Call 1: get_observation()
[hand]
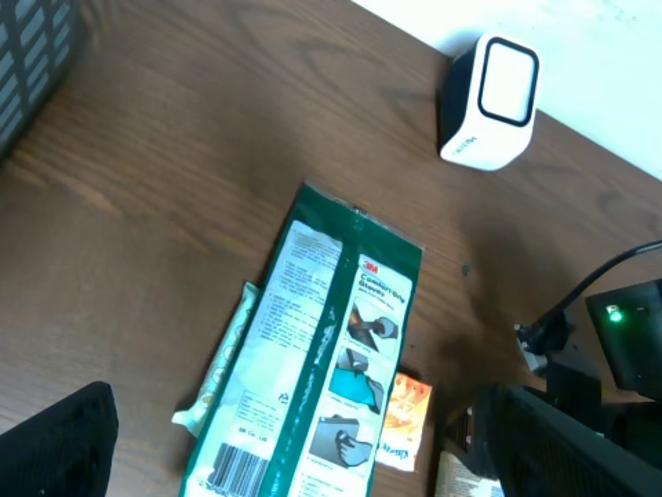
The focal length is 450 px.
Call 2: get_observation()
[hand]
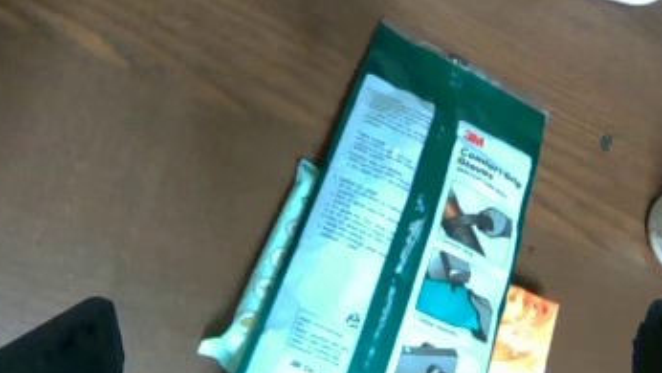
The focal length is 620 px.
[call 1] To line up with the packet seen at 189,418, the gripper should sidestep left.
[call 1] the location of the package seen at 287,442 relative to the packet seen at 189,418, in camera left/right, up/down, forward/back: 7.6 centimetres right, 1.0 centimetres down and 1.8 centimetres back
